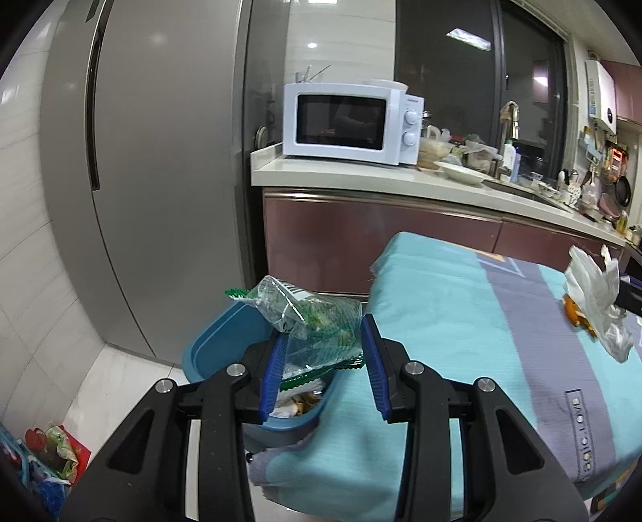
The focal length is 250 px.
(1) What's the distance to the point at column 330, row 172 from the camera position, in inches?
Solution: Maybe 23.8 inches.
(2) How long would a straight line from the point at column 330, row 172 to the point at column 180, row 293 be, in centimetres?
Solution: Looks like 58.2 centimetres.
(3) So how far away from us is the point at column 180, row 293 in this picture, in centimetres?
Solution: Around 69.2 centimetres.
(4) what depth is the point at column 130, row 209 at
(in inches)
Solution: 21.3 inches from the camera.
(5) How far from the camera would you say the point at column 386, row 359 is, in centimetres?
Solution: 8.3 centimetres.
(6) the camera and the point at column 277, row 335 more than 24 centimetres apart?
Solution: nope
